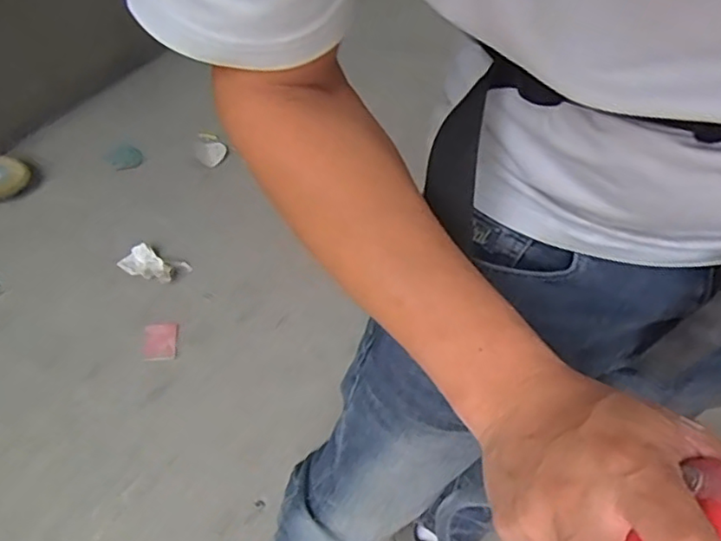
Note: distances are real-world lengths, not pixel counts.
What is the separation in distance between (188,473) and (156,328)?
1.241 feet

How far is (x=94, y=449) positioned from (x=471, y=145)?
3.220 ft

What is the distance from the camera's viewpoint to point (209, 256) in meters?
1.498

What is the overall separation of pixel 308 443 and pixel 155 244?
672 mm

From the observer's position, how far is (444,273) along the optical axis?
0.342 m

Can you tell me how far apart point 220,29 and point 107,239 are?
1315 millimetres

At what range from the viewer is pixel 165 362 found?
1232 mm

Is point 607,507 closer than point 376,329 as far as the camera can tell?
Yes

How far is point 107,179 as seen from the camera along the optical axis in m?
1.634

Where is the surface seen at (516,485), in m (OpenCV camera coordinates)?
(0.070, 0.099, 0.284)

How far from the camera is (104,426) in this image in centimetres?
110.4

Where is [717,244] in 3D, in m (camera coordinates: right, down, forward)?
(0.229, -0.015, 0.436)

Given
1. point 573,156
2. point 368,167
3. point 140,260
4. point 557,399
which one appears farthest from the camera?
point 140,260

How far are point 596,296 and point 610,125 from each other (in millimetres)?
149

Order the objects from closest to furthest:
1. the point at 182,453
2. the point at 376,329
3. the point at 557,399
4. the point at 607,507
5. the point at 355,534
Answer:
the point at 607,507 < the point at 557,399 < the point at 376,329 < the point at 355,534 < the point at 182,453

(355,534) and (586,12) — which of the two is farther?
(355,534)

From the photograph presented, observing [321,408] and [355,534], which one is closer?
[355,534]

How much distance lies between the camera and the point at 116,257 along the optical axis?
4.736 ft

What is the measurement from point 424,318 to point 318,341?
39.32 inches

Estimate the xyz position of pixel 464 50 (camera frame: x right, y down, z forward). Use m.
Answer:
(0.066, -0.145, 0.428)

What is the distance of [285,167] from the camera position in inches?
13.83

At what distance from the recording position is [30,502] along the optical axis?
0.981 meters

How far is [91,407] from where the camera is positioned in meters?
1.136
